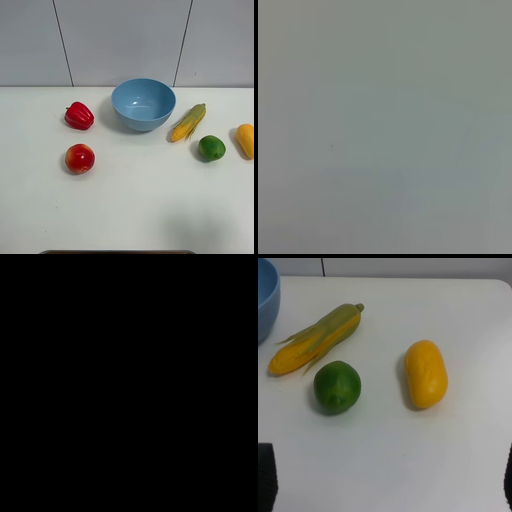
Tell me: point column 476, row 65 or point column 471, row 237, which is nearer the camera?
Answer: point column 471, row 237
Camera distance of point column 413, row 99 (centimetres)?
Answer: 39.6
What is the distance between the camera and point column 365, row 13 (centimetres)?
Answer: 44.3
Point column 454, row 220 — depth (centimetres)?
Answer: 34.6
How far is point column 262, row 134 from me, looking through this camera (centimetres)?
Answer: 39.0
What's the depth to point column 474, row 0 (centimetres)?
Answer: 44.5
